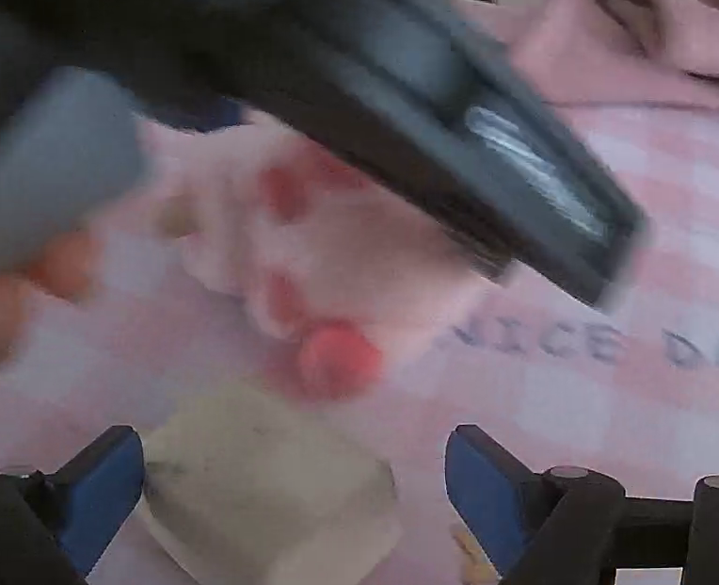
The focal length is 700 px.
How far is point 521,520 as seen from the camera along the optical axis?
0.099 meters

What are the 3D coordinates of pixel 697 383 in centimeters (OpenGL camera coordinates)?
(11.2, -3.0, -21.2)

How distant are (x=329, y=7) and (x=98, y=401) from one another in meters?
0.155

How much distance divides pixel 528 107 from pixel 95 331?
0.561 feet

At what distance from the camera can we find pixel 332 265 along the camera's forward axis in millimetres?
178

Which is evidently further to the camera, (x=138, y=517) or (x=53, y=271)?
(x=138, y=517)

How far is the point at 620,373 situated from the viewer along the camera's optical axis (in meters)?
0.215

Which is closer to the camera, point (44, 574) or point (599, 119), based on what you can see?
point (44, 574)

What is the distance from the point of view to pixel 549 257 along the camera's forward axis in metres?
0.101

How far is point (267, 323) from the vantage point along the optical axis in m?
0.198

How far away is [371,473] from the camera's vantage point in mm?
120

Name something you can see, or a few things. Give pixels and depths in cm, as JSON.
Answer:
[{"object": "cream foam block", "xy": [274, 502], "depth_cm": 11.8}]

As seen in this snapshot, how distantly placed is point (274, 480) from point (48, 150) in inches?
2.65

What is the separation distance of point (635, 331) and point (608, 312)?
0.039ft

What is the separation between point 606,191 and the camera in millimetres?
104

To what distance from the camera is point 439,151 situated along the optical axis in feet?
0.288

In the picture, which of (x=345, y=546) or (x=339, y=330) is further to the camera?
(x=339, y=330)

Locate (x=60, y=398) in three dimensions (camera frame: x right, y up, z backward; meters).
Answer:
(-0.090, -0.033, -0.199)
